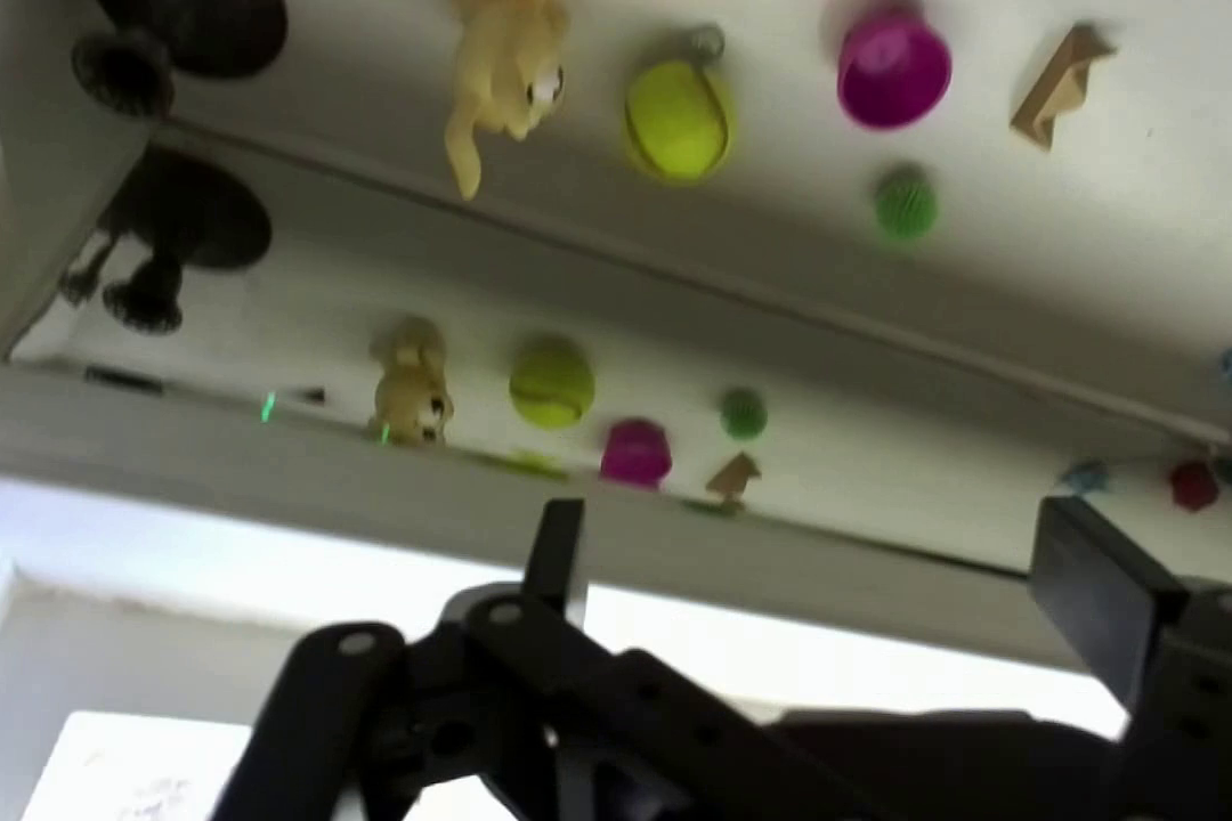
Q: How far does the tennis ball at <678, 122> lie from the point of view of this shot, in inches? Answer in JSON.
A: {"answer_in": 17.1}
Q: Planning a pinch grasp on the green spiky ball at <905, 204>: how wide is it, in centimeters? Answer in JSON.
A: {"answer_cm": 4.0}
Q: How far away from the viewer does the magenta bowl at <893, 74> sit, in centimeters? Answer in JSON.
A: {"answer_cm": 44.5}
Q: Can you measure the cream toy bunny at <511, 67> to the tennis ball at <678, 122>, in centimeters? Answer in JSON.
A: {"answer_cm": 10.1}
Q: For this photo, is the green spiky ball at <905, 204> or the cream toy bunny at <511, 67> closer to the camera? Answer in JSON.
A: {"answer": "cream toy bunny"}
